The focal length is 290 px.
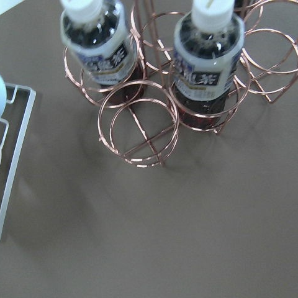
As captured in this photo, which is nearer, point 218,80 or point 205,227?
point 218,80

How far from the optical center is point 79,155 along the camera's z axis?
429 mm

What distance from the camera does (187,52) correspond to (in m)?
0.242

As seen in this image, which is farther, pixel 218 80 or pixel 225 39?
pixel 218 80

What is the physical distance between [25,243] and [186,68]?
338 mm

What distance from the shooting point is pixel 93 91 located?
44.0cm

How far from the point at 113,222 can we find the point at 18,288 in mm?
164

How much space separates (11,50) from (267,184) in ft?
1.451

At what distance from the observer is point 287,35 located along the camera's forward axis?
1.383 ft

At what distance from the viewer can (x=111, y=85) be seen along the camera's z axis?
34.2 cm

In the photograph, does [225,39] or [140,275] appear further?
[140,275]

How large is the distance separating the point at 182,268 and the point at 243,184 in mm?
142

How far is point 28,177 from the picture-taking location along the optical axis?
1.419 feet

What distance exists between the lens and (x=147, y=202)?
0.407 meters

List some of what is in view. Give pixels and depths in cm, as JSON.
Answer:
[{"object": "tea", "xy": [208, 59], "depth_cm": 23.8}, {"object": "basket", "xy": [140, 127], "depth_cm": 42.3}]

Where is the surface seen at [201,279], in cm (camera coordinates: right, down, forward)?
(7.1, 17.3, 38.2)

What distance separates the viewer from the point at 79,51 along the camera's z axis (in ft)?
0.880

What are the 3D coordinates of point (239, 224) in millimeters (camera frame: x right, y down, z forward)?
(122, 102, 388)
